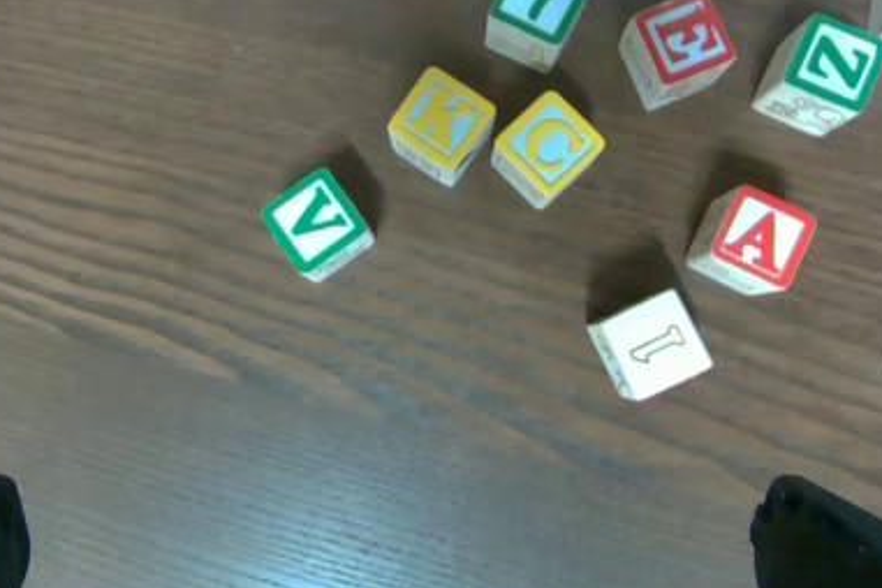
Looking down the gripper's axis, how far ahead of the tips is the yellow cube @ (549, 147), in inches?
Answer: 7.5 inches ahead.
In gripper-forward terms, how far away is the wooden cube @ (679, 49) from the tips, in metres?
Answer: Approximately 0.208 metres.
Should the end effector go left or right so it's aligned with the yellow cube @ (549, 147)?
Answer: The yellow cube @ (549, 147)? right.
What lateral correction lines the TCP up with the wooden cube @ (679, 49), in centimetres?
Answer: Roughly 10.8 centimetres right.
